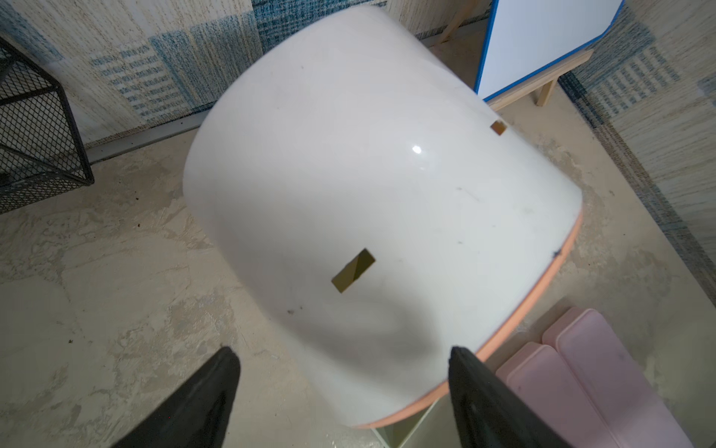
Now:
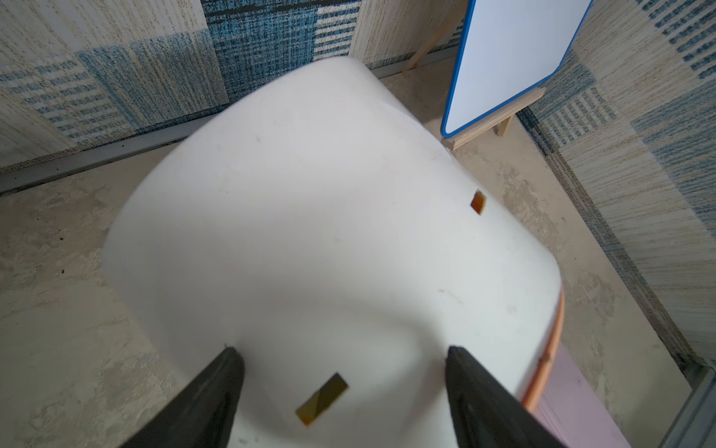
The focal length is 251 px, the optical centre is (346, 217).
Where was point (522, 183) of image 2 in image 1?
[564, 154]
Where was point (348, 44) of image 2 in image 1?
hidden
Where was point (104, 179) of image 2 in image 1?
[168, 150]
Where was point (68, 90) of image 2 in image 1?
[141, 72]
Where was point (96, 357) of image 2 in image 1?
[164, 296]
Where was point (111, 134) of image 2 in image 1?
[172, 113]
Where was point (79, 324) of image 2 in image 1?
[152, 268]
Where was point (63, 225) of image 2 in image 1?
[138, 187]
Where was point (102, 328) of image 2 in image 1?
[169, 272]
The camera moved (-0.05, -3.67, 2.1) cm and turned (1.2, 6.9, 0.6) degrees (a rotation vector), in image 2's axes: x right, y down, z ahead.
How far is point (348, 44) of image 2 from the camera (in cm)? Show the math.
Match in image 1: hidden, so can't triangulate
Depth by eye ≈ 40.8 cm
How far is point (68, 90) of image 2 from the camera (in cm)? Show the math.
Match in image 1: (141, 72)
Lens distortion: small, but non-square pixels can throw off triangulation
Depth by eye ≈ 26.8 cm
